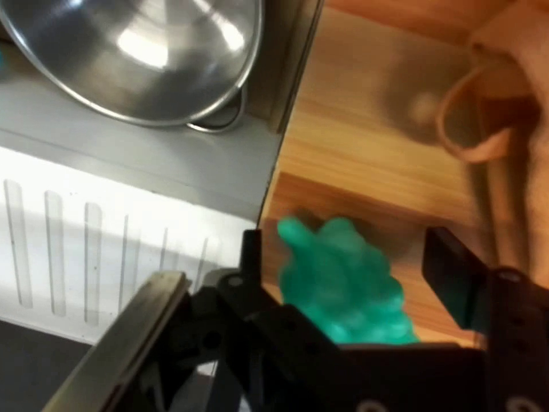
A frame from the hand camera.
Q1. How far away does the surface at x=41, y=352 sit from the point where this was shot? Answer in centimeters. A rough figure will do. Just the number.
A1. 23

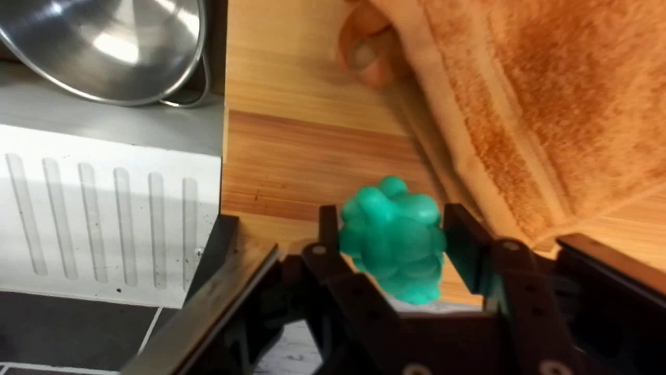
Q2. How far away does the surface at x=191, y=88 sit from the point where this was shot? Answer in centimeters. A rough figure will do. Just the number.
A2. 25

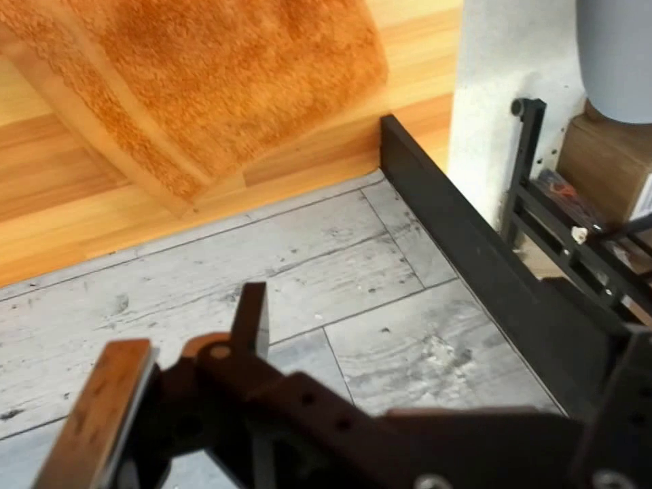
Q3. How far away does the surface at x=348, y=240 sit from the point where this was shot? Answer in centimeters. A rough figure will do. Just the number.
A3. 33

